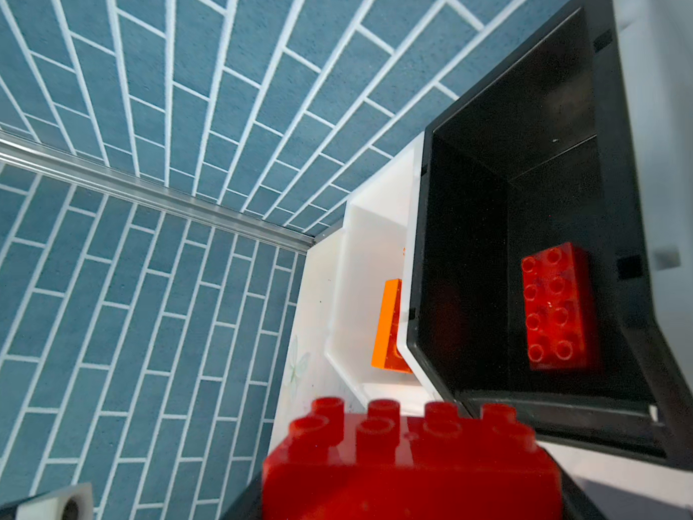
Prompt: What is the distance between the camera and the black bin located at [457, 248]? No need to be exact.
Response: 21 cm

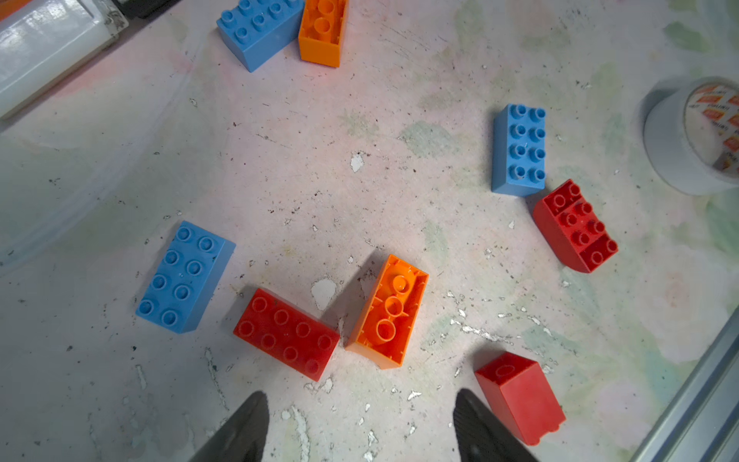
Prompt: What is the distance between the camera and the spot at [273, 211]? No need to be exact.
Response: 20 cm

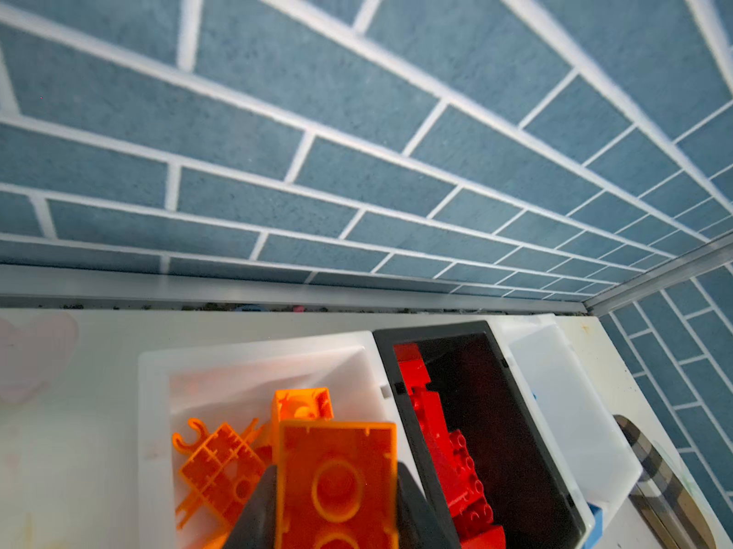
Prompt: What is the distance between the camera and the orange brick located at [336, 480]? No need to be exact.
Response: 8 cm

